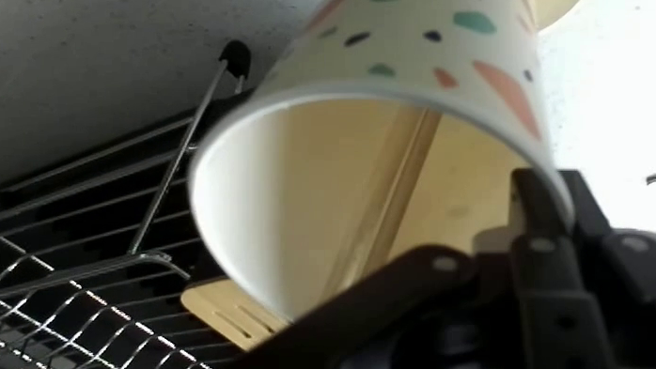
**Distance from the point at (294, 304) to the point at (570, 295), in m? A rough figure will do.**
0.08

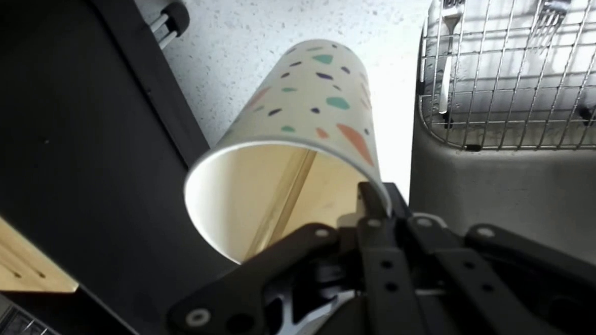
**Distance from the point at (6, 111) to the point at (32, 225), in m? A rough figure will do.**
0.04

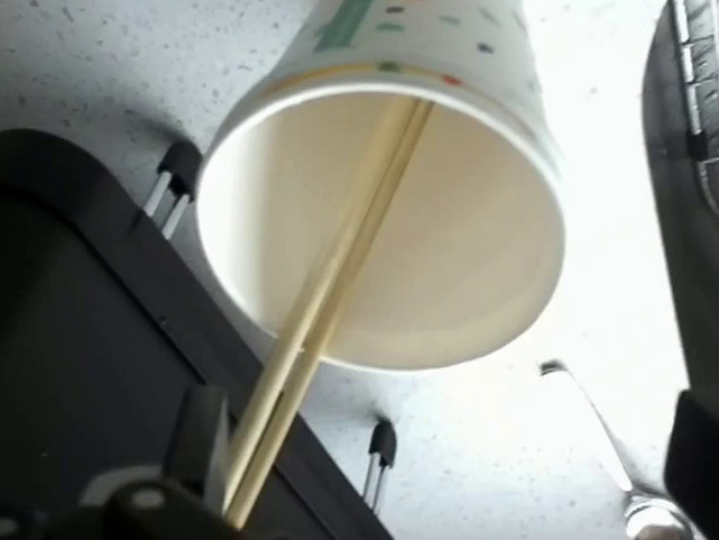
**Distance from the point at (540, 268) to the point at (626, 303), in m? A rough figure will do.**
0.17

